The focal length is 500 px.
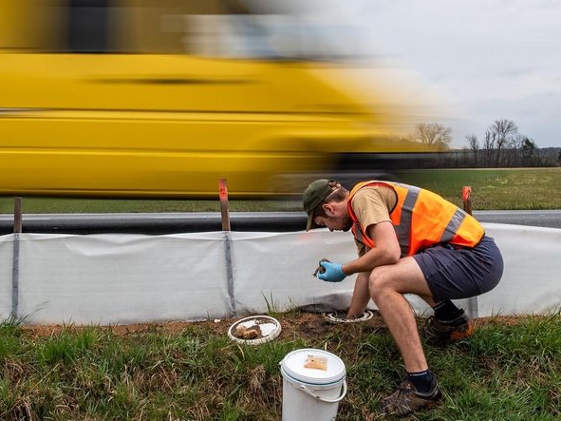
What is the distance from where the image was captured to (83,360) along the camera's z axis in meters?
3.14

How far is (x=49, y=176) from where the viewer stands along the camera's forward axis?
4.47m

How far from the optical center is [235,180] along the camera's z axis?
4629 millimetres

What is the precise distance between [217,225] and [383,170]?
93.0 inches

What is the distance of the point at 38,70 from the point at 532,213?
30.4 feet

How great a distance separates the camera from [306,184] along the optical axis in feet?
15.6

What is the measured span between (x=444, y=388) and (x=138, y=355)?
6.40ft

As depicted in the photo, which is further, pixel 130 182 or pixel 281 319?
pixel 130 182

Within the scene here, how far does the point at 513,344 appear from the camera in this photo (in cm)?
351

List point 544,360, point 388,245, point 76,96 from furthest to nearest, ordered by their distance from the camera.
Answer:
point 76,96 → point 544,360 → point 388,245

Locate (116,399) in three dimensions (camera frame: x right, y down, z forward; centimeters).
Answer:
(-98, 113, 293)

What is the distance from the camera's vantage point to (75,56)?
439 cm

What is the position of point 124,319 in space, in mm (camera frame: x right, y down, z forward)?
(-1203, 844, 3796)

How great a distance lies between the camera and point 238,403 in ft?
9.81

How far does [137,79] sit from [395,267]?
2.84m

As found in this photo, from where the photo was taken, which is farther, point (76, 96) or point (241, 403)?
point (76, 96)

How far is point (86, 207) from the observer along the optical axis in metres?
12.2

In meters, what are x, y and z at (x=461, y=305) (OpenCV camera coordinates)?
(1.41, 0.74, 4.01)

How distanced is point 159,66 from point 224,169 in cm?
108

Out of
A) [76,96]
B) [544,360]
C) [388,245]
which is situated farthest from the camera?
[76,96]

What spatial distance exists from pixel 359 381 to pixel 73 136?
3.18 m

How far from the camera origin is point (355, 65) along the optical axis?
466 centimetres

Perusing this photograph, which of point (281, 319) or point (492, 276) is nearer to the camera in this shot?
point (492, 276)
